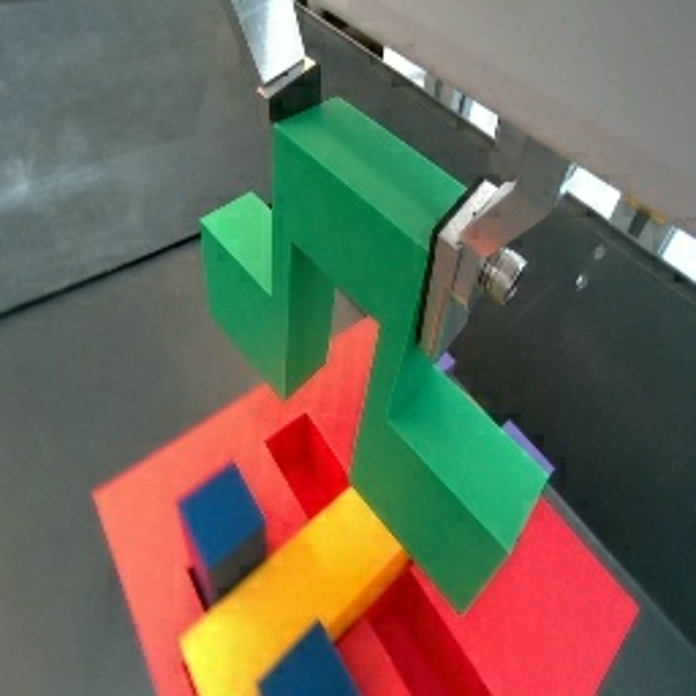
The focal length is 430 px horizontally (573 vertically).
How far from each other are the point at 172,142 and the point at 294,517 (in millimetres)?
355

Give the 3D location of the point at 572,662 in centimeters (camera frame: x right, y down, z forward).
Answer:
(12.5, 12.7, 22.5)

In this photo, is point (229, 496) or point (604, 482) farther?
point (604, 482)

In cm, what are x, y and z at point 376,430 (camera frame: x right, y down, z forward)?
(1.3, 2.2, 15.2)

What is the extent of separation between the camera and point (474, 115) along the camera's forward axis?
0.44 m

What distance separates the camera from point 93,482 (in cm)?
30.8

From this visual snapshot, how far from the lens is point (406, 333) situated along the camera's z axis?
0.12 metres

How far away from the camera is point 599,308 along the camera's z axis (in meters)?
0.30

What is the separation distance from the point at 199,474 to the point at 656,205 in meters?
0.25

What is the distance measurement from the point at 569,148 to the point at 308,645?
6.23 inches

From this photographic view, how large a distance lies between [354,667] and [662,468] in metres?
0.23

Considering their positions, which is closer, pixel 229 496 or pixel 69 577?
pixel 229 496

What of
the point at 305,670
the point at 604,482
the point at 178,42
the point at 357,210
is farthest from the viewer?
the point at 178,42

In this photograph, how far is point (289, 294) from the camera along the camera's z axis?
163 mm

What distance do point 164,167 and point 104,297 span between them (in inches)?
4.90

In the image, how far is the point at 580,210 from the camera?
304mm

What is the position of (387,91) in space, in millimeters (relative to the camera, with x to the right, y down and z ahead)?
(45, -185, 407)

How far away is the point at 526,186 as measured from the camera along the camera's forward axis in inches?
3.50

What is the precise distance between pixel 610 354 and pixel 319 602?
9.53 inches

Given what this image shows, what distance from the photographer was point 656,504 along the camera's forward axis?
0.29 m

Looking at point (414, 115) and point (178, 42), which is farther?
point (178, 42)

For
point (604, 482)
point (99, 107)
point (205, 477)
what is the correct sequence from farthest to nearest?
point (99, 107) > point (604, 482) > point (205, 477)

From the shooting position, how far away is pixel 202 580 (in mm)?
209
